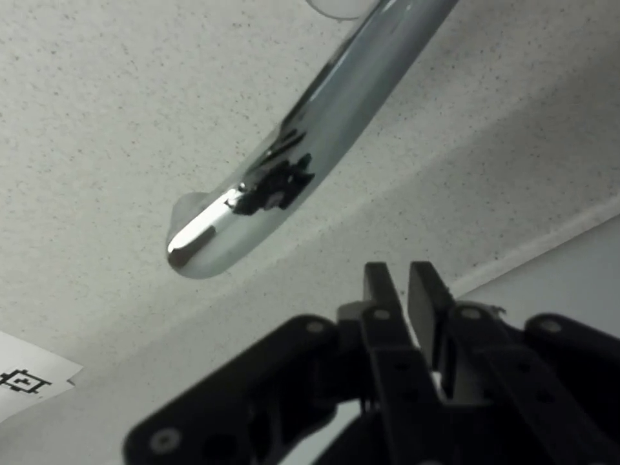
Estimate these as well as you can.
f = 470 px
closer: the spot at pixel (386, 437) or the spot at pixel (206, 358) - the spot at pixel (386, 437)
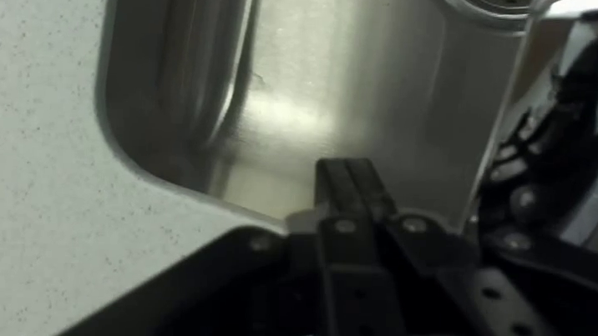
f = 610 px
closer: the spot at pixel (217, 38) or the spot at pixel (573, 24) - the spot at pixel (573, 24)
